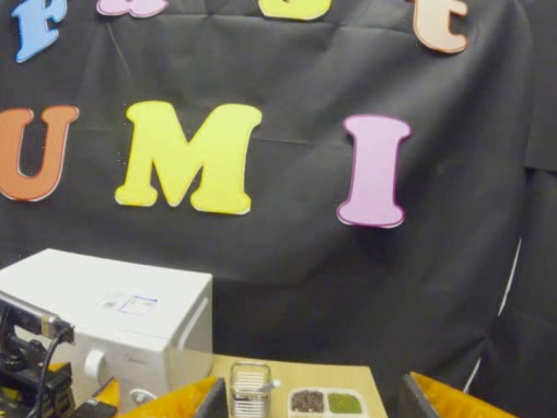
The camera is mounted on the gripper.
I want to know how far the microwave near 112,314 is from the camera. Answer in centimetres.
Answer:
46.7 centimetres
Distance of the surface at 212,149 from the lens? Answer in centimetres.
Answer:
86.7 centimetres
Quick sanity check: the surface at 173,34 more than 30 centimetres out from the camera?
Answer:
Yes
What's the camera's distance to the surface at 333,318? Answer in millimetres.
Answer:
875 millimetres
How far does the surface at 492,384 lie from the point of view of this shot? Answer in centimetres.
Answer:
79.6 centimetres
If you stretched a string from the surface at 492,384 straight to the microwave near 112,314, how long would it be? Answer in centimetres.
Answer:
105.7 centimetres
